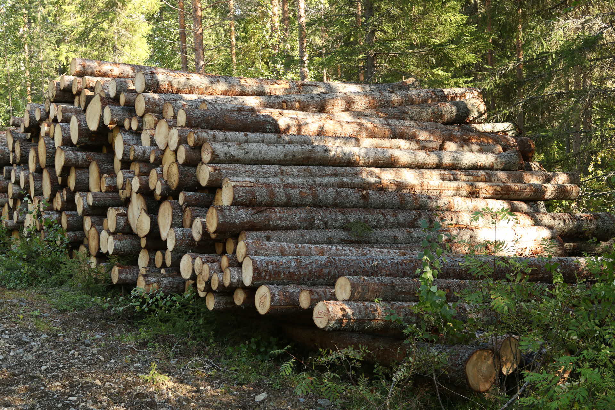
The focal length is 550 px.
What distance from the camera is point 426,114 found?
35.6 ft

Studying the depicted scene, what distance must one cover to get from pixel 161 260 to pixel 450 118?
680cm

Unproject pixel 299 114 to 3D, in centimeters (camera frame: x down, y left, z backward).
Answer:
(-144, 13, -866)

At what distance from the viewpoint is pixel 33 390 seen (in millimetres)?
4684

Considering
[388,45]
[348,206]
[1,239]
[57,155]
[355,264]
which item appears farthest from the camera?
[388,45]

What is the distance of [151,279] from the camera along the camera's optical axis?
269 inches

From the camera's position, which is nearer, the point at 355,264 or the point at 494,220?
the point at 355,264

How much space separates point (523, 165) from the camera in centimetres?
1010

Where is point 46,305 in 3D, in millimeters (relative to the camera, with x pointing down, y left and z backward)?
(1317, 3417, -7180)

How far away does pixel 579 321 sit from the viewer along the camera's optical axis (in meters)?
3.99

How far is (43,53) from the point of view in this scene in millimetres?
29375

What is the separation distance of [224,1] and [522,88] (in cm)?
1094

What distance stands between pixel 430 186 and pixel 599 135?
621 centimetres

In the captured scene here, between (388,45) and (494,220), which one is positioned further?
(388,45)

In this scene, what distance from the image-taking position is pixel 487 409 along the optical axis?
425cm

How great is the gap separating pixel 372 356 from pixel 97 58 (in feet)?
79.3

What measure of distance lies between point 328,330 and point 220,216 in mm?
1785

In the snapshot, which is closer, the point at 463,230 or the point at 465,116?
the point at 463,230

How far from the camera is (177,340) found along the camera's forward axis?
603cm

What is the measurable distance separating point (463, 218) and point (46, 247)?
6588 millimetres

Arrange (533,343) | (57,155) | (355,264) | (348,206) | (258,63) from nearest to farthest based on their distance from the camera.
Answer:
(533,343) < (355,264) < (348,206) < (57,155) < (258,63)

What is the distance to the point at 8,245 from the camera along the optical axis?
10.7 metres

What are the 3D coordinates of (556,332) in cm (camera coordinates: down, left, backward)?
(93, -181, -398)
